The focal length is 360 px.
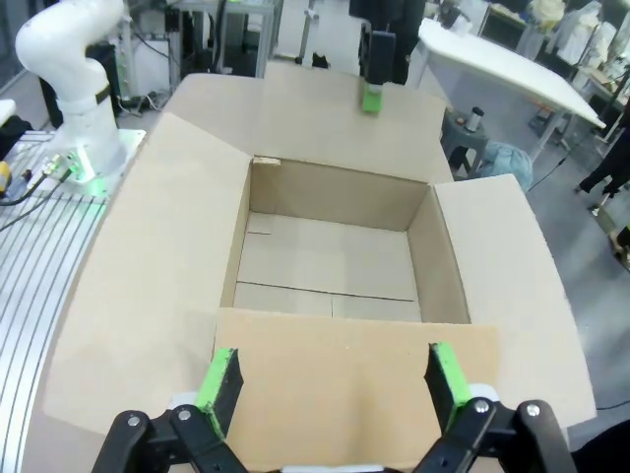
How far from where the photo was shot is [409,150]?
453mm

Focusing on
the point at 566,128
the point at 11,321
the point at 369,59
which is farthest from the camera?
the point at 566,128

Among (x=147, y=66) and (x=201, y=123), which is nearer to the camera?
(x=201, y=123)

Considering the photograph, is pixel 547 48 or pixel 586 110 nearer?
pixel 586 110

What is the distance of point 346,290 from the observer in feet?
1.501

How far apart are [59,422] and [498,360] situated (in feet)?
1.483

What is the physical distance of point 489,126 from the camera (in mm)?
2684

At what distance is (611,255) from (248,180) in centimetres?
271.4

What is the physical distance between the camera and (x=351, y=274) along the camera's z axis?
0.474m

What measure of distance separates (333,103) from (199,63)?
6.346 ft

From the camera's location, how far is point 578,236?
78.41 inches

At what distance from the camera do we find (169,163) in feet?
1.099

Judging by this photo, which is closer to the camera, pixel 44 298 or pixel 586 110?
pixel 44 298

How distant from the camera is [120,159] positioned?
68.9cm

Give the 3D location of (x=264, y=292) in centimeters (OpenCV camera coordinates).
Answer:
(-6.3, 5.8, 43.3)

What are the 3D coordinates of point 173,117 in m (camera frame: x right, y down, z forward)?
(-0.163, -0.147, 0.370)

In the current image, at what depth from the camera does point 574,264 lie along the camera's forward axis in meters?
1.811

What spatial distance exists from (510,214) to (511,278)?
0.095 metres

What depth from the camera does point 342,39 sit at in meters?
3.018

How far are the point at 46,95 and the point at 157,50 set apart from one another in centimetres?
73.4

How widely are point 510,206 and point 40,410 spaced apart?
0.619 m

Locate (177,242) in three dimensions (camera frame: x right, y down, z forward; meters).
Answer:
(-0.122, -0.002, 0.300)

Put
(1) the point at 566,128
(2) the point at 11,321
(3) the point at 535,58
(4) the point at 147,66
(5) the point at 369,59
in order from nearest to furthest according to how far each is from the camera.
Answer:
1. (5) the point at 369,59
2. (2) the point at 11,321
3. (4) the point at 147,66
4. (1) the point at 566,128
5. (3) the point at 535,58
